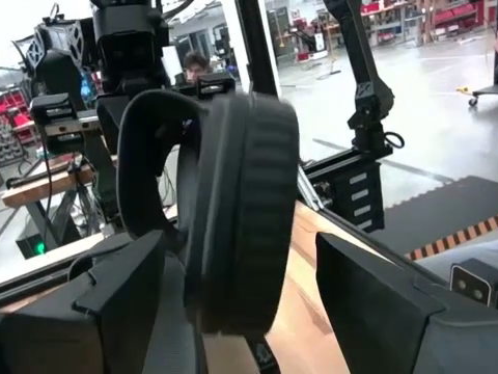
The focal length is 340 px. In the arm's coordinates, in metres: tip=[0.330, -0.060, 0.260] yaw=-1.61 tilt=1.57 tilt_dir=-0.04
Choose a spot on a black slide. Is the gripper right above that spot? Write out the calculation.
Black slide: at (239, 196)
Spot straight below the gripper: (245, 248)
Error right in the picture: about 0.003 m
Error up in the picture: about -0.005 m (measured in the arm's xy plane; from this camera angle, the point appears above the landing spot)
Picture right, in the arm's axes = (cos(yaw), sin(yaw)) = (cos(-1.61), sin(-1.61)) = (-0.039, -0.999)
Picture up, in the arm's axes = (-sin(yaw), cos(yaw)) = (0.999, -0.039)
Move = error right * picture right + error up * picture up = 0.003 * (-0.039, -0.999) + (-0.005) * (0.999, -0.039) = (-0.005, -0.003) m
Target = tip + move = (0.330, -0.060) + (-0.005, -0.003) = (0.325, -0.063) m
Distance to move = sqrt((-0.005)^2 + (-0.003)^2) = 0.006 m
Lined up (within 0.02 m)? 0.006 < 0.02, so yes
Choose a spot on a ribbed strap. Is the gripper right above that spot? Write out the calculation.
Ribbed strap: at (244, 155)
Spot straight below the gripper: (245, 248)
Error right in the picture: about 0.008 m
Error up in the picture: about -0.002 m
Picture right, in the arm's axes = (cos(yaw), sin(yaw)) = (cos(-1.61), sin(-1.61)) = (-0.039, -0.999)
Picture up, in the arm's axes = (-sin(yaw), cos(yaw)) = (0.999, -0.039)
Move = error right * picture right + error up * picture up = 0.008 * (-0.039, -0.999) + (-0.002) * (0.999, -0.039) = (-0.002, -0.008) m
Target = tip + move = (0.330, -0.060) + (-0.002, -0.008) = (0.328, -0.068) m
Distance to move = sqrt((-0.002)^2 + (-0.008)^2) = 0.008 m
Lined up (within 0.02 m)? 0.008 < 0.02, so yes
